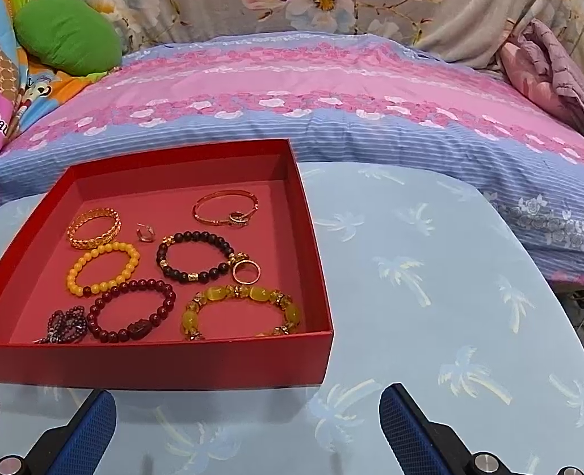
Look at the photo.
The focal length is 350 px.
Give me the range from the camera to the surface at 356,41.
Roughly 0.956 metres.
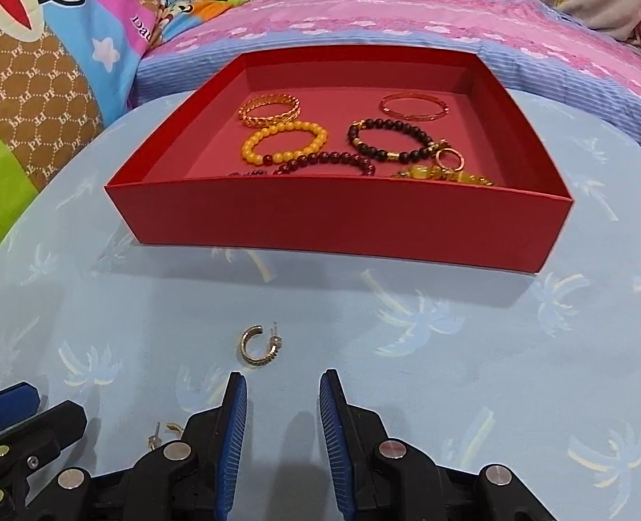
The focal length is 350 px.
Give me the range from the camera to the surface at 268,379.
Roughly 0.144 metres.
